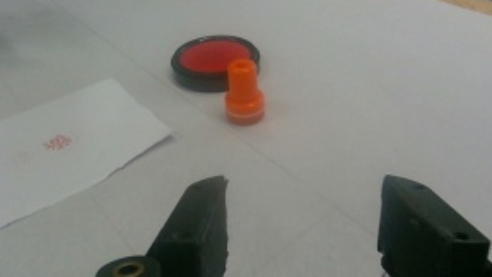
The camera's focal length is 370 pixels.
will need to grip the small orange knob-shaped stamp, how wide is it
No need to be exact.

Roughly 2 centimeters.

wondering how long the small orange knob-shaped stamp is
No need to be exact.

Roughly 4 centimeters.

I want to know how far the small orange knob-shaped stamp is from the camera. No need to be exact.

Roughly 24 centimeters.

